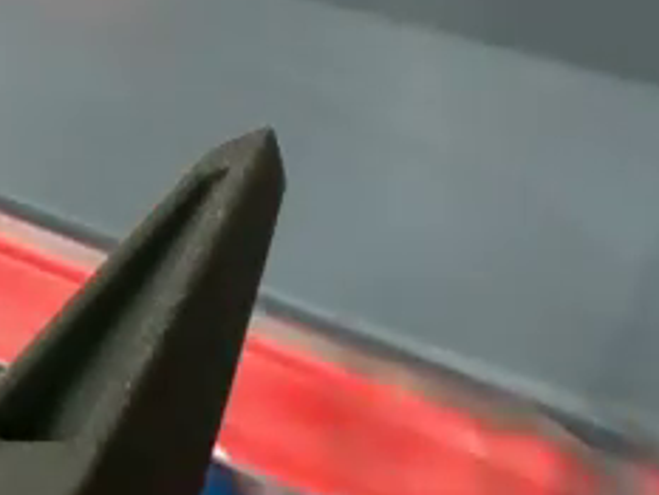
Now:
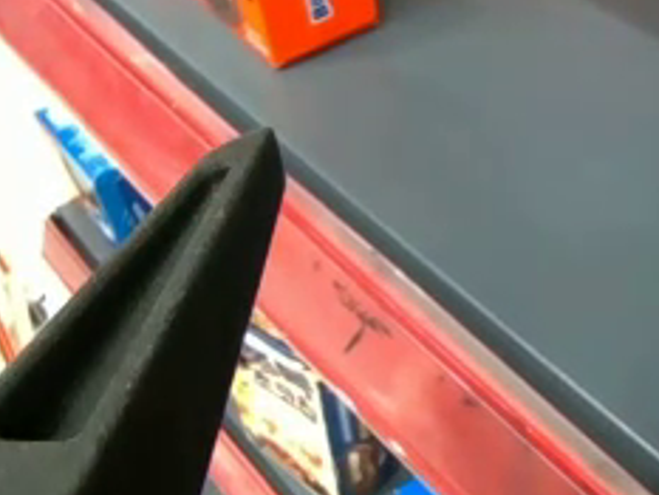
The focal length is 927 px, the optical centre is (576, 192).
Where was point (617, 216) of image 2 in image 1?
[27, 92]
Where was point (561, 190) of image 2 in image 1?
out of view
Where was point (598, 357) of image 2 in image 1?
out of view
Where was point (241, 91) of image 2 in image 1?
out of view
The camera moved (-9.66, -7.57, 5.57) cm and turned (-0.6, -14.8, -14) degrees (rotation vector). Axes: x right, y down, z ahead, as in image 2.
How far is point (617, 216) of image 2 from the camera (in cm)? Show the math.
Match in image 1: (27, 92)
Lens distortion: small
Corrected for the turn = (27, 92) rotated by (0.6, 14.8, 14) degrees = (346, 3)
Parallax in x = 346 - 617 = -271 px
Pixels from centre = 346 - 576 = -230 px
Depth = (focal length × move right - pixels from centre × move ahead) / parallax = (927 × (-9.66) - (-230) × 5.57) / (-271) = (-8954.82 - (-1281.1)) / (-271) = -7673.72 / (-271) = 28.3 cm
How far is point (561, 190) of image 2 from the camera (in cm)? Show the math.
Match in image 1: out of view, so can't triangulate
Estimated depth ≈ 28.7 cm
